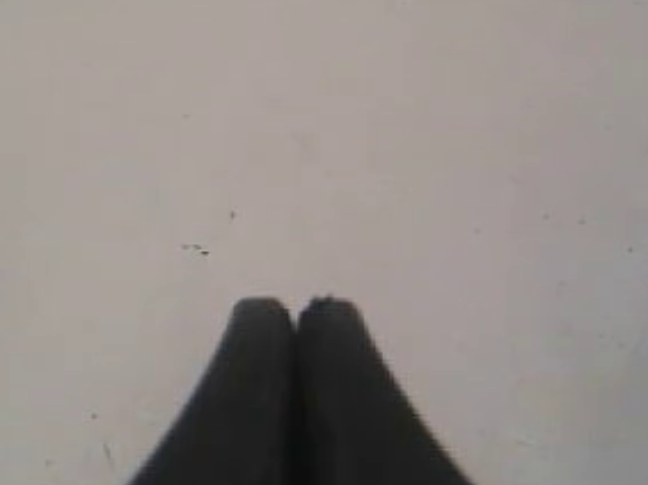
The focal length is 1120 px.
Give the depth of the spot at 46,314 relative to the camera. Use metres. Answer in JSON.
=> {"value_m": 0.330}
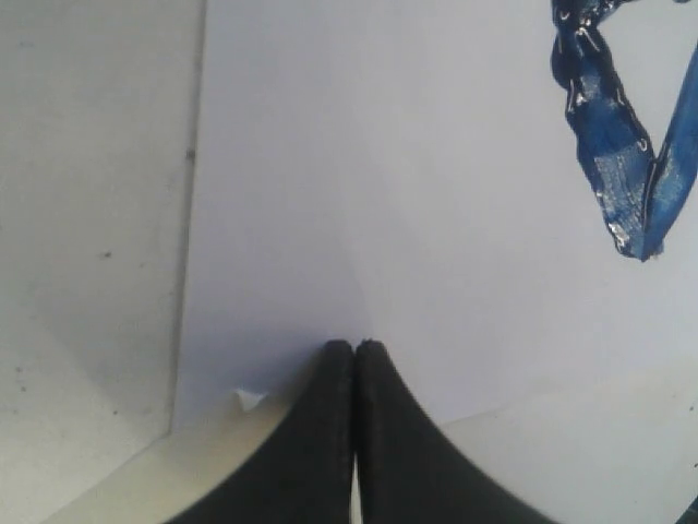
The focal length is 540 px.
Give the depth of the spot at 124,415 relative to the camera. Use metres. Answer in JSON.
=> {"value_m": 0.107}
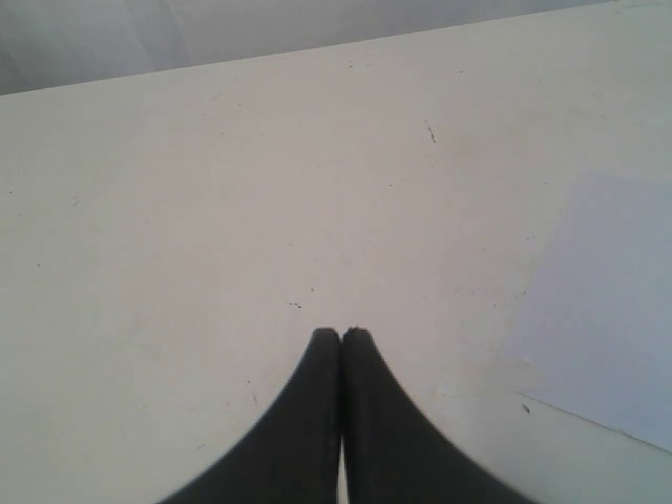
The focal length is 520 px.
Give the depth of the spot at 91,92 relative to the camera. Use metres. Answer in JSON.
=> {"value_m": 0.673}
